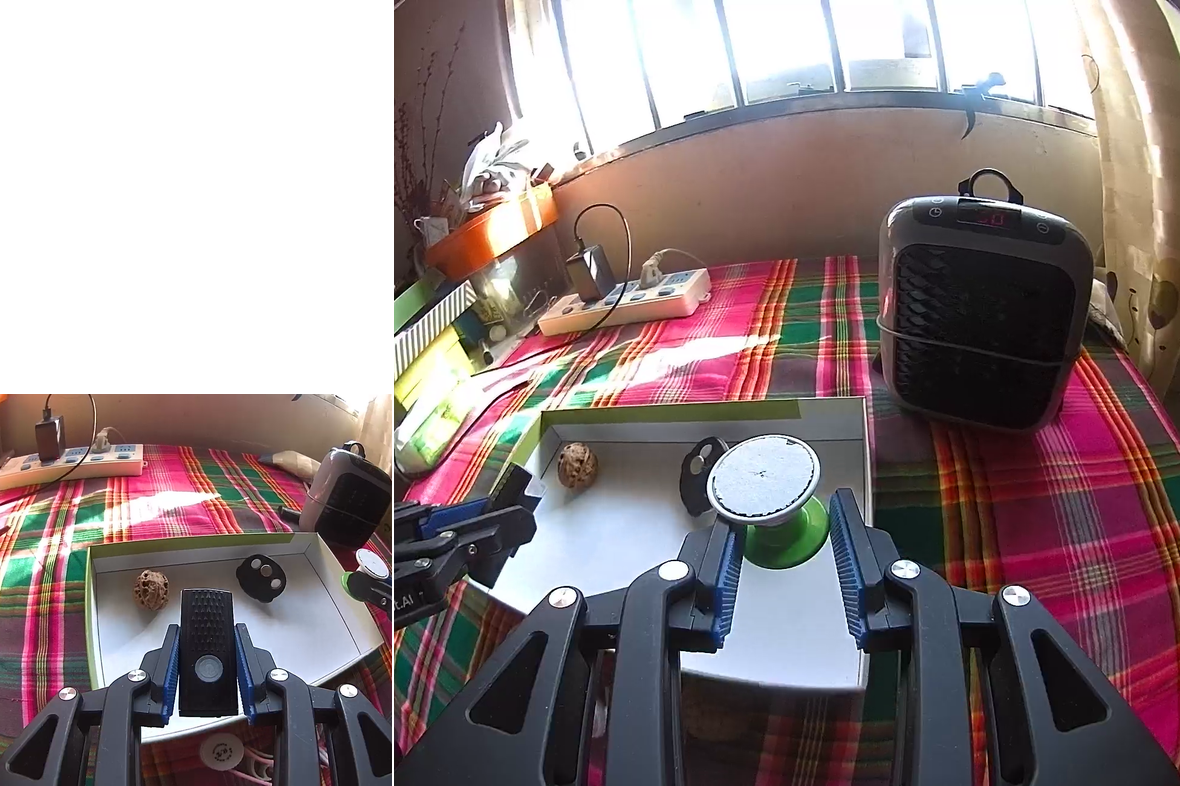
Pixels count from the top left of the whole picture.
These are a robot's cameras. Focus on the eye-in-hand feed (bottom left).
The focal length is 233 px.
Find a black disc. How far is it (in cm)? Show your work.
Pixel: (260, 578)
Edges: (243, 561), (279, 595)
Size in pixels = √((279 − 243)² + (595 − 561)²) = 50 px
Physical size ≈ 4.6 cm
Depth = focal length × physical size / size in pixels = 233 × 4.6 / 50 = 21.4 cm
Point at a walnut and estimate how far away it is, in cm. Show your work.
Pixel: (151, 588)
Edges: (147, 608), (155, 571)
Size in pixels = √((155 − 147)² + (608 − 571)²) = 38 px
Physical size ≈ 2.9 cm
Depth = focal length × physical size / size in pixels = 233 × 2.9 / 38 = 17.8 cm
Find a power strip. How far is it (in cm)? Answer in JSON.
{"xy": [69, 466], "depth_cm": 27.1}
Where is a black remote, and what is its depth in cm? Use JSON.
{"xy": [207, 647], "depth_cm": 10.7}
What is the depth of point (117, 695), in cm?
6.6
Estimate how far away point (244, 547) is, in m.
0.23
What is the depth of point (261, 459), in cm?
44.7
